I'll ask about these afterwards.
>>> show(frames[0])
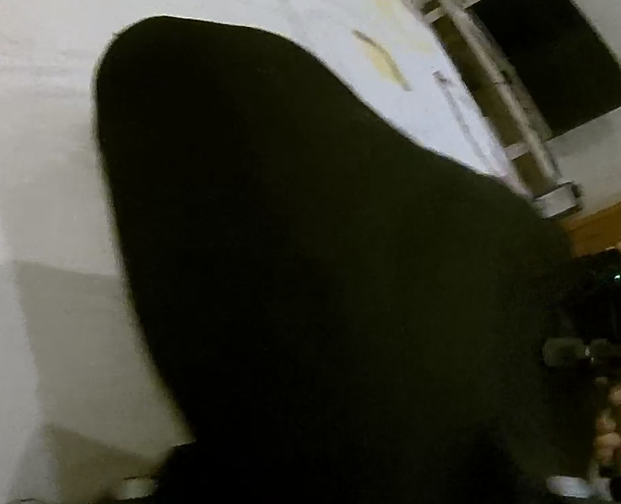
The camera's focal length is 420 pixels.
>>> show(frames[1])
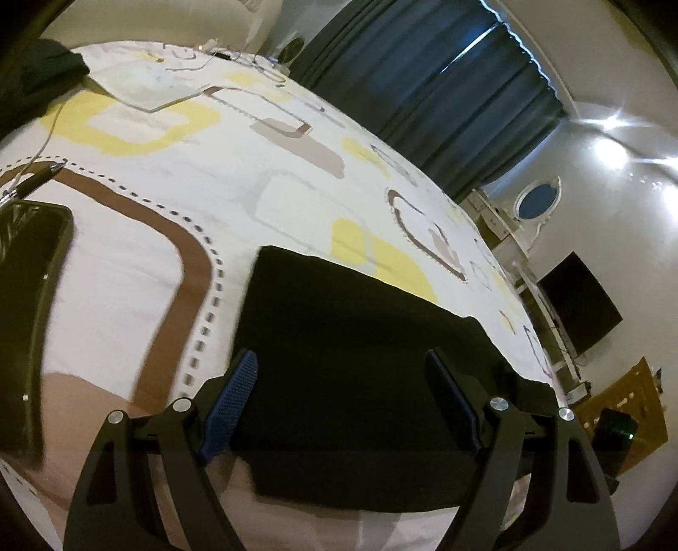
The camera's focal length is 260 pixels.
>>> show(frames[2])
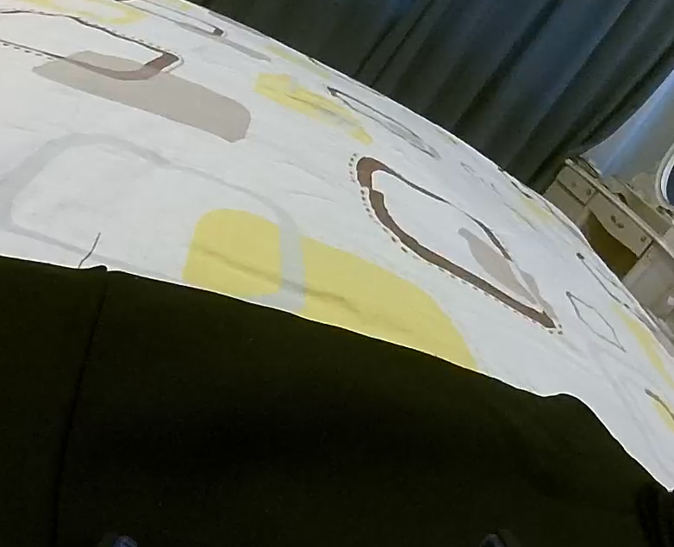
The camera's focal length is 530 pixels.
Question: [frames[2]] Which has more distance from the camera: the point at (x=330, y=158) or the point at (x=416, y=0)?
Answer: the point at (x=416, y=0)

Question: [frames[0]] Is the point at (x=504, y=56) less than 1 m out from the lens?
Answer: no

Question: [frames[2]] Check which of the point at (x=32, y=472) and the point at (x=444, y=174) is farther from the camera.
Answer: the point at (x=444, y=174)

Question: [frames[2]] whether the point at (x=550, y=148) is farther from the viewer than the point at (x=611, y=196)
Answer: yes

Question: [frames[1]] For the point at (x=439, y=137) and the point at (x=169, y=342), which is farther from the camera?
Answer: the point at (x=439, y=137)

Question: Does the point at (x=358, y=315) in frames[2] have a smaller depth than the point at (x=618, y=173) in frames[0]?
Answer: yes

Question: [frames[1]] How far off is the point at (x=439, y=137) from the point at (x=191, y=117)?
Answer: around 3.15 m

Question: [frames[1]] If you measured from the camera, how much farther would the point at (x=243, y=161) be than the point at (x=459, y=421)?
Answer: around 0.21 m

